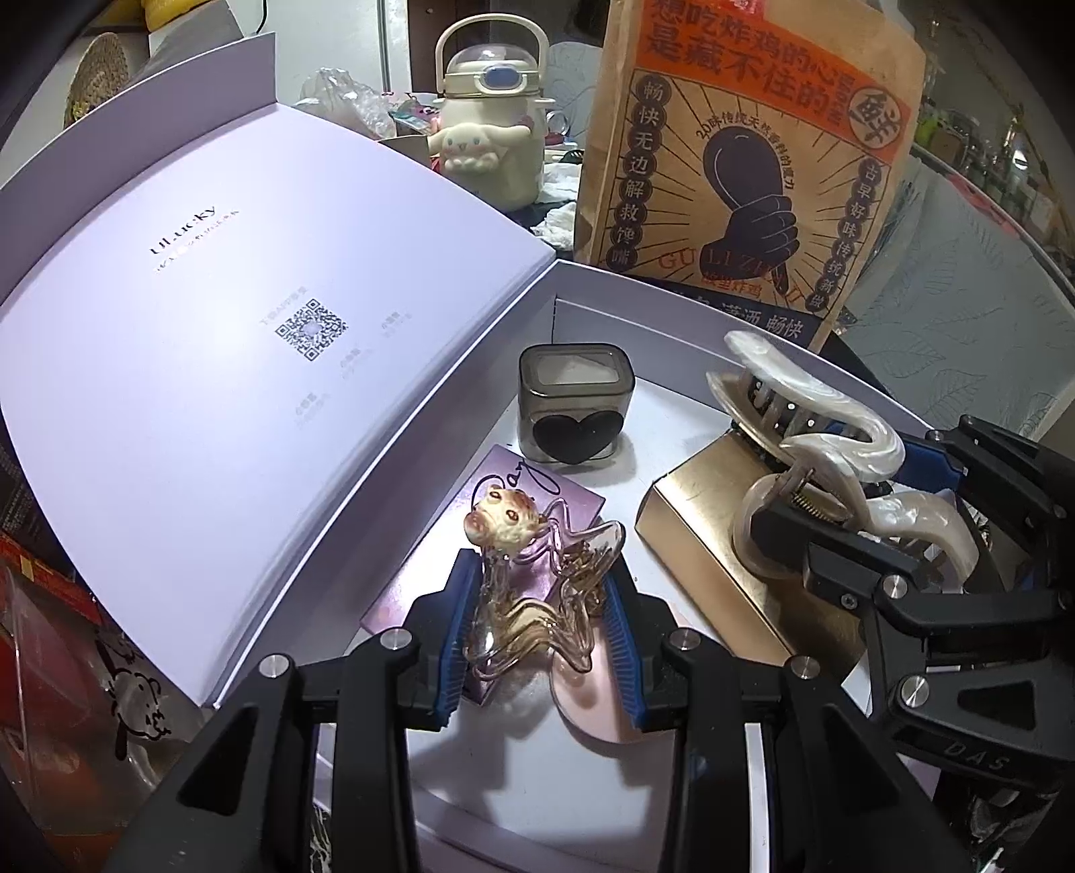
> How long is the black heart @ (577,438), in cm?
3 cm.
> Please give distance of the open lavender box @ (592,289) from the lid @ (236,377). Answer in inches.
6 in.
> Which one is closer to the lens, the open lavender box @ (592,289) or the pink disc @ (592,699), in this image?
The pink disc.
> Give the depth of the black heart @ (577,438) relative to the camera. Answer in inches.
6 in.
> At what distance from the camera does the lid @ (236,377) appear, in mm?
101 mm.
